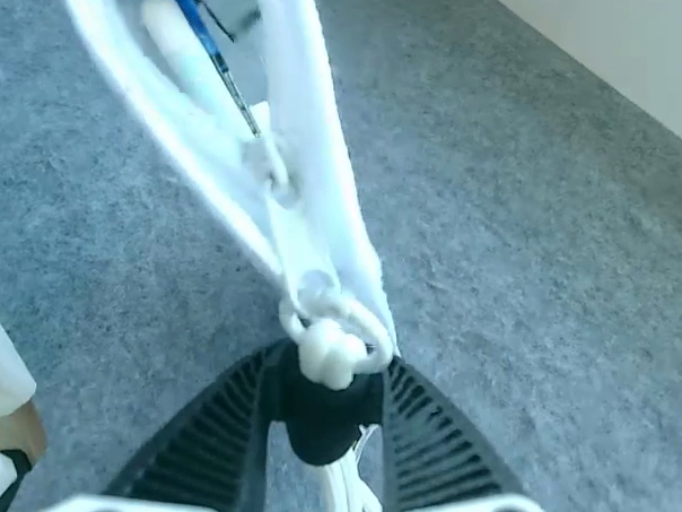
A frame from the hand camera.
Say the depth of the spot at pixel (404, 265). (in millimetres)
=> Estimated at 303 mm.
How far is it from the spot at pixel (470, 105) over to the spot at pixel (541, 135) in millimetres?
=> That's roughly 61 mm.
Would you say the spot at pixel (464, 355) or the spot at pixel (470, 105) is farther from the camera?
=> Farther: the spot at pixel (470, 105)
